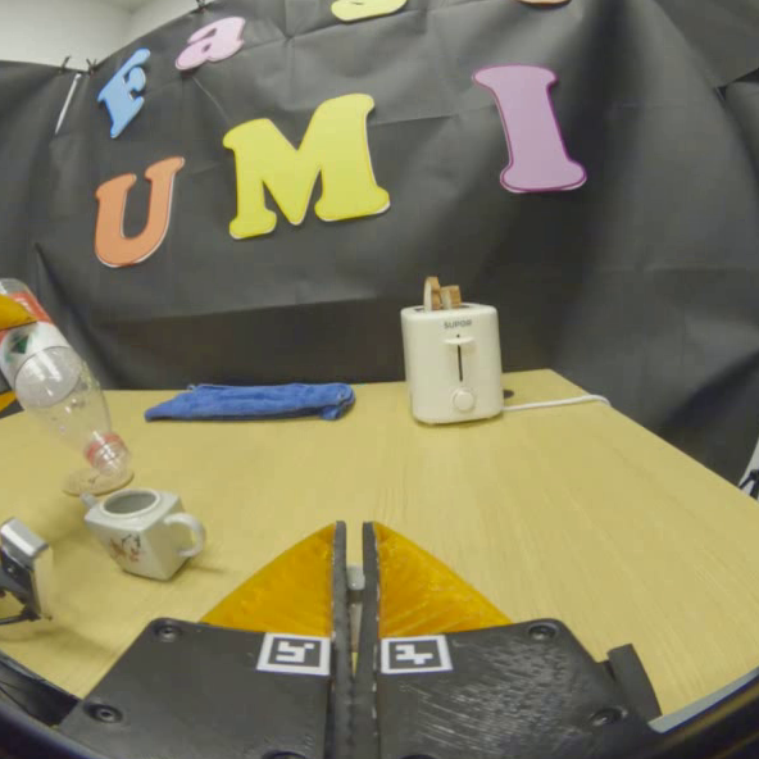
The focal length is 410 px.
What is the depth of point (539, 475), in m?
0.336
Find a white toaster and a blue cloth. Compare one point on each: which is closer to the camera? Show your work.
White toaster: pixel (450, 336), depth ≈ 49.5 cm
Blue cloth: pixel (210, 403), depth ≈ 65.1 cm
Compare the depths: 49.5 < 65.1
Closer to the camera: white toaster
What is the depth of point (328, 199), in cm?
75.2
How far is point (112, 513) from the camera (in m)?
0.220
